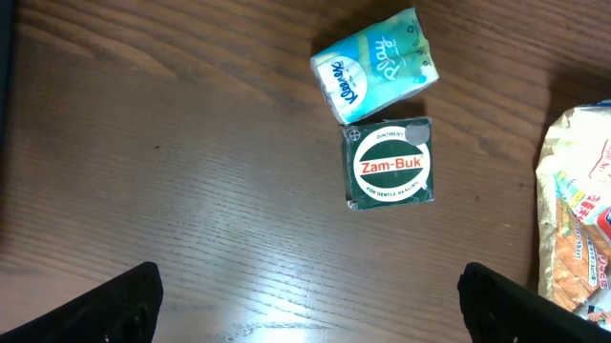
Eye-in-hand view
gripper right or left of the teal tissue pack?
left
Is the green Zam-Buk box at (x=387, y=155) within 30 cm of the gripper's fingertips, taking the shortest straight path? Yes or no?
yes
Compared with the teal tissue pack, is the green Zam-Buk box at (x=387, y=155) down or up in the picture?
down
